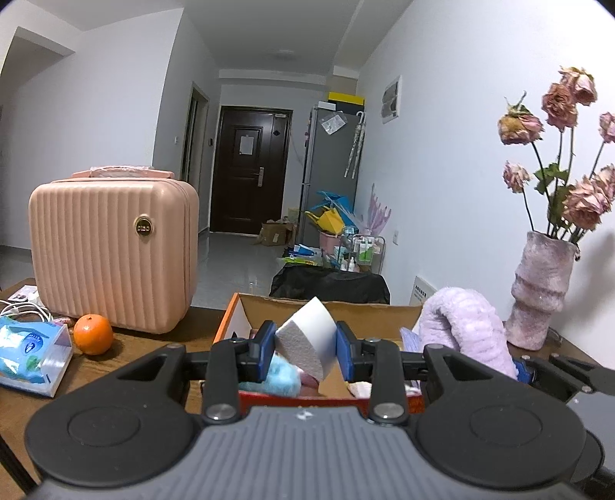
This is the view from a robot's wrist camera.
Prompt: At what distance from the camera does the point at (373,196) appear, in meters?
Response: 2.355 meters

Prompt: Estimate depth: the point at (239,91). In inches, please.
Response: 157.6 inches

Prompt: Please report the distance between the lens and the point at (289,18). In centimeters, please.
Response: 219.4 centimeters

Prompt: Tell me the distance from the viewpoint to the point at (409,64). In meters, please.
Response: 1.603 meters

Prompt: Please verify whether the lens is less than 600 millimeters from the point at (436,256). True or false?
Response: false

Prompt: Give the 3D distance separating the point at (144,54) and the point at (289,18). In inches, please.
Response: 58.7 inches

